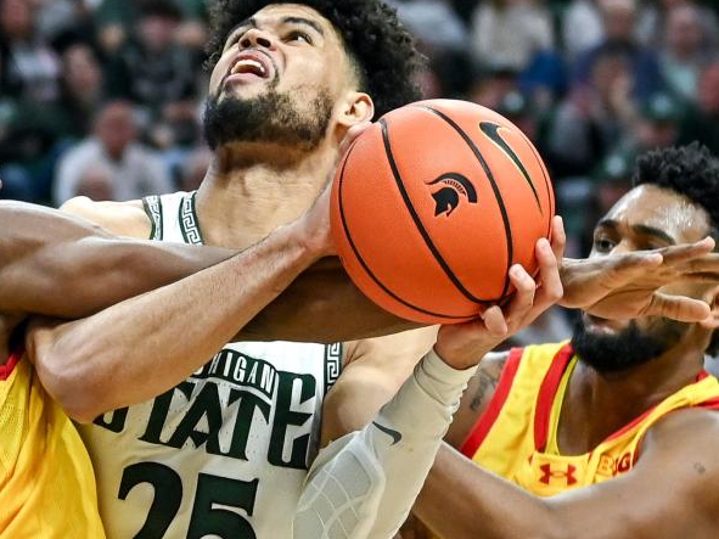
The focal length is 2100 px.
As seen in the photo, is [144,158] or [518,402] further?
[144,158]

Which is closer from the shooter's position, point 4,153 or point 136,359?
point 136,359

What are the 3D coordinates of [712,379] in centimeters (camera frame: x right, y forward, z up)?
(86, 520, -27)

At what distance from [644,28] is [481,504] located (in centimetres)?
1100

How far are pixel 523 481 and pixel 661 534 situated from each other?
1.45 feet

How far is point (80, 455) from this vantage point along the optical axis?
3941 millimetres

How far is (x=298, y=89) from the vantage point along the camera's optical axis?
4.41 meters

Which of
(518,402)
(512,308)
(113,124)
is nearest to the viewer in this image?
(512,308)

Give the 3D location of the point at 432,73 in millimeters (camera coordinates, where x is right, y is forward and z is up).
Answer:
(447, 13051, 1206)

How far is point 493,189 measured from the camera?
359 cm

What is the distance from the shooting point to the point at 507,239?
3.57m

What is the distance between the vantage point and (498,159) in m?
3.62

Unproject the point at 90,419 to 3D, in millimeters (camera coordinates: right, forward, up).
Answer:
(-479, 3720, -267)

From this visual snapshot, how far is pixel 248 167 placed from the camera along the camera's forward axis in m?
4.42

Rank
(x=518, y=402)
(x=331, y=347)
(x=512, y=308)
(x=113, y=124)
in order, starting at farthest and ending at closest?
1. (x=113, y=124)
2. (x=518, y=402)
3. (x=331, y=347)
4. (x=512, y=308)

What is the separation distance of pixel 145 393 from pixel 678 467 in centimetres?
156

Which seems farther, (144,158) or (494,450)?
(144,158)

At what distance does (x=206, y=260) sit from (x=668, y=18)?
10943 mm

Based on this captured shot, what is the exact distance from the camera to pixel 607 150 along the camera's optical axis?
13.2 metres

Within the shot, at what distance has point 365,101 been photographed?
14.9 ft

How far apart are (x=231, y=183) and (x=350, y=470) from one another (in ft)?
2.70

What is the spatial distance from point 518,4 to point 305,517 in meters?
10.7

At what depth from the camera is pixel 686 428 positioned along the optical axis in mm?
4902
